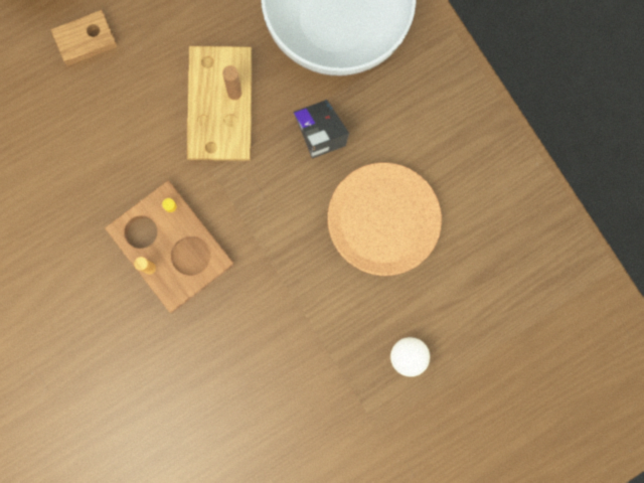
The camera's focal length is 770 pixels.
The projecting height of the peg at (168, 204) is 1.6 cm.
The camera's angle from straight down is 8°.
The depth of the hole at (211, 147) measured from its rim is 0.7 cm.
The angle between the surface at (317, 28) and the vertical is 90°.
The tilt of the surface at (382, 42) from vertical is 49°.
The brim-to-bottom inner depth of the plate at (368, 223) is 1.0 cm.
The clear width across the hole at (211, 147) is 1.4 cm.
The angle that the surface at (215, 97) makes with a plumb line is 90°.
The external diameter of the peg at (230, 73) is 1.7 cm.
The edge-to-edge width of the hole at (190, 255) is 4.5 cm.
